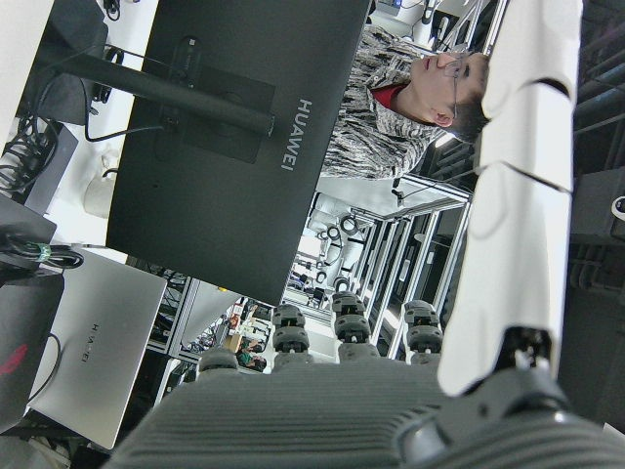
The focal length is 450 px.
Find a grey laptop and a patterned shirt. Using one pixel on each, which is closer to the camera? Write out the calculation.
Grey laptop: at (111, 298), depth ≈ 82.9 cm
Patterned shirt: at (376, 144), depth ≈ 131.0 cm
Comparison: 82.9 < 131.0
Closer: grey laptop
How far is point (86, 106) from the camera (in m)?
0.72
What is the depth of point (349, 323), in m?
0.21
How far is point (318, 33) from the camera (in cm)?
66.0
